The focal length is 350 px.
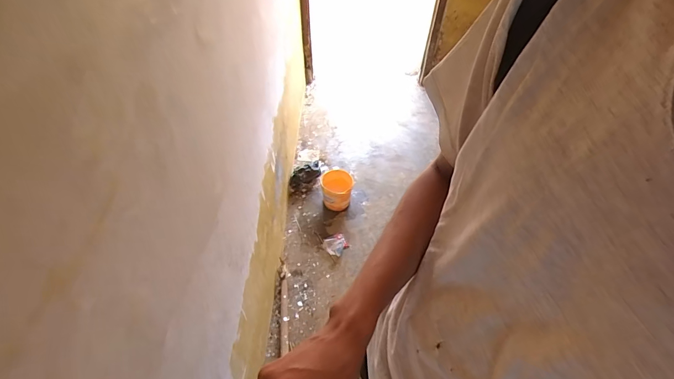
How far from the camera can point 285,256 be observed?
155.4 centimetres

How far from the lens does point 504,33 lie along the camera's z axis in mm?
246

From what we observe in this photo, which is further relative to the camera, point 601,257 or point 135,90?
point 135,90

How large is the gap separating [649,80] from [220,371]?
0.928m

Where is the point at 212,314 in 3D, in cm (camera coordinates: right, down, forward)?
(-27.9, 28.2, 78.0)

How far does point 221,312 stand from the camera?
0.811 m

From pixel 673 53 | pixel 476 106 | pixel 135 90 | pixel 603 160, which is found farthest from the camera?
pixel 135 90

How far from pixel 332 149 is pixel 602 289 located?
1.810 metres

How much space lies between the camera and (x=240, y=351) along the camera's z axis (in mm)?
1049

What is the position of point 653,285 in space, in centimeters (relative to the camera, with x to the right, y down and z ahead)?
(15.0, 4.6, 16.4)

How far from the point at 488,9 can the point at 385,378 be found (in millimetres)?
412

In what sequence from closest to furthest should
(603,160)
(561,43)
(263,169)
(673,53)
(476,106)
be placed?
(673,53) → (603,160) → (561,43) → (476,106) → (263,169)

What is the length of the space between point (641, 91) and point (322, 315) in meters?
1.395

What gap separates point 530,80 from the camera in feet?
0.741

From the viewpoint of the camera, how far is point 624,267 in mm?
175

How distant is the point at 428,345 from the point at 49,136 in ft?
1.378

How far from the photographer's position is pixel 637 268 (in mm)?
169

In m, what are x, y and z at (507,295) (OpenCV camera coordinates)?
(0.132, 0.082, 0.268)

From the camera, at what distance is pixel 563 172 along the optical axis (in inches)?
7.88

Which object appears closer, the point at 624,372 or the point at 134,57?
the point at 624,372

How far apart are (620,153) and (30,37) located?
1.441 ft

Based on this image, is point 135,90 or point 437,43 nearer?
point 135,90

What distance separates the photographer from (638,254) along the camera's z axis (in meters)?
0.168
